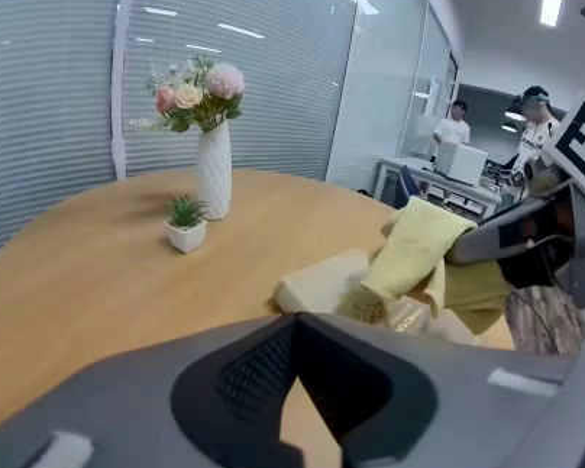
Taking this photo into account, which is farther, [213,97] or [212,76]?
[213,97]

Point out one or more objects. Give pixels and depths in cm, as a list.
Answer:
- book (322, 281): 26.5 cm
- cloth (419, 249): 18.2 cm

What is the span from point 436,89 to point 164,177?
3.02m

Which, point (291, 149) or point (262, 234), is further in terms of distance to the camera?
point (291, 149)

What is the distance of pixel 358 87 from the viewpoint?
1.15 metres

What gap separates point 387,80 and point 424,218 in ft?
5.50

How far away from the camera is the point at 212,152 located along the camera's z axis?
1.214 feet

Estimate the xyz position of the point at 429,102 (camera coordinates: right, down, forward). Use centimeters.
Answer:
(160.6, -151.2, 201.3)

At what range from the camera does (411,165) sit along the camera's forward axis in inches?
63.43

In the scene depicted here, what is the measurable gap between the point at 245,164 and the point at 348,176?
0.85 metres

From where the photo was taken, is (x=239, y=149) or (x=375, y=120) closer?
(x=239, y=149)

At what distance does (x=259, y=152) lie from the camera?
0.94m

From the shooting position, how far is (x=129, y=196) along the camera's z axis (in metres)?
0.48

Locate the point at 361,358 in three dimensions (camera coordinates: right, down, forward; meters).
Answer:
(0.024, 0.044, 0.070)

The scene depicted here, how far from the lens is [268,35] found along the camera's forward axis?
2.199 feet

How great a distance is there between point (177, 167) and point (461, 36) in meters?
4.32

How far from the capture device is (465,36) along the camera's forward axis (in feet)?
7.13

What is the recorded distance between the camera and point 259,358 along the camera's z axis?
0.08 meters
